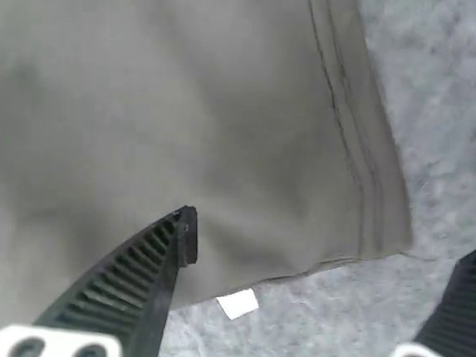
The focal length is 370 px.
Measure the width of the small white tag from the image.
11 millimeters
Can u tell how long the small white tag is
17 millimeters
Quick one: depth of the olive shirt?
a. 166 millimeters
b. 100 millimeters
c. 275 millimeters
a
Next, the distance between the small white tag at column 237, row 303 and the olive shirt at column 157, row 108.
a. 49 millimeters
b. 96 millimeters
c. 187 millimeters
b
